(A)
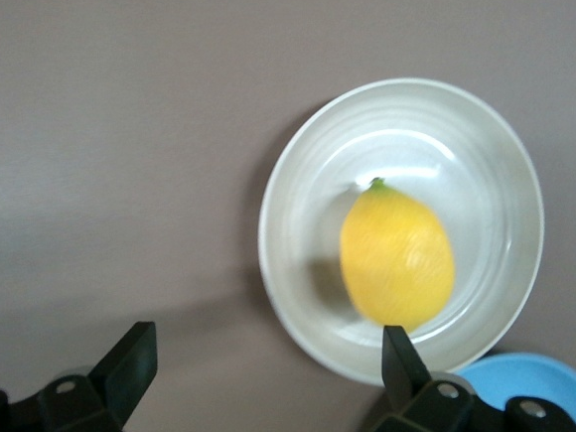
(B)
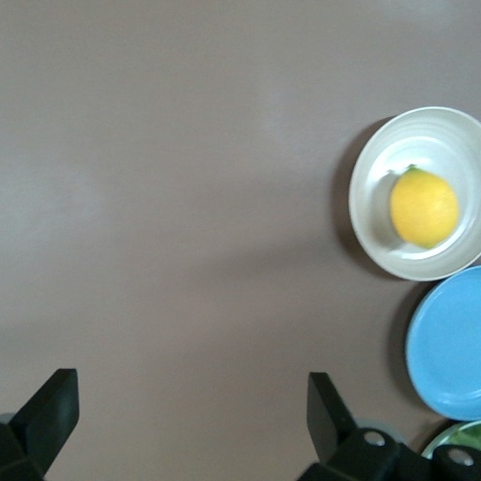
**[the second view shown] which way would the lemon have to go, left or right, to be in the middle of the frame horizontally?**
left

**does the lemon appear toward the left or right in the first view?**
right

